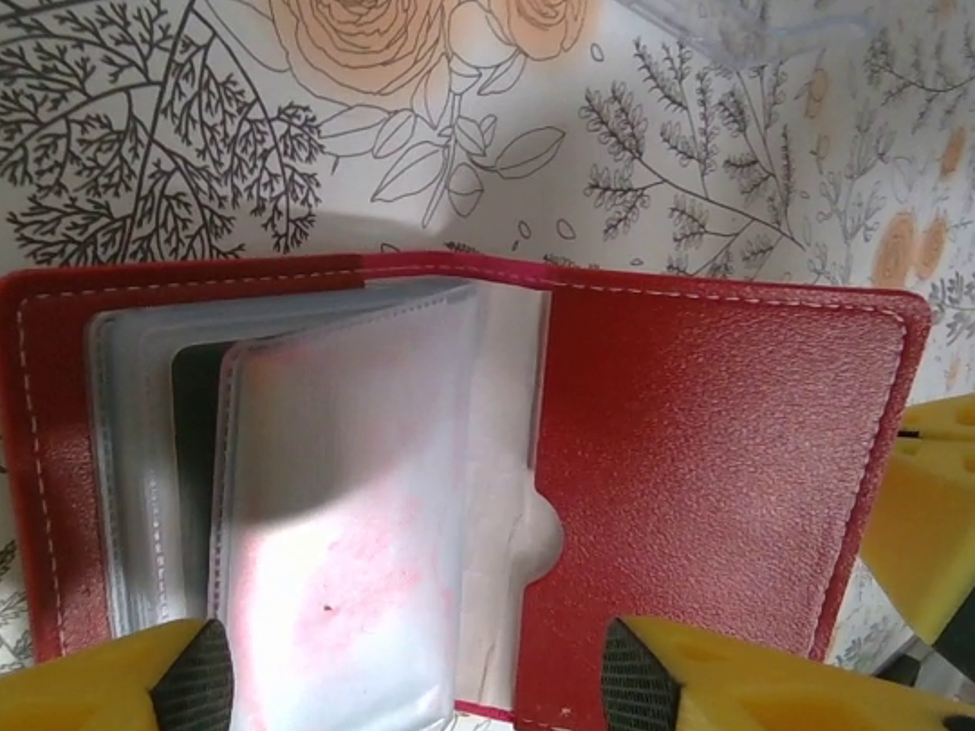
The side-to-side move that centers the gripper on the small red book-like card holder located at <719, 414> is 5.2 centimetres right.
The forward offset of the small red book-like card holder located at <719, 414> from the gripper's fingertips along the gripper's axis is 3.7 centimetres.
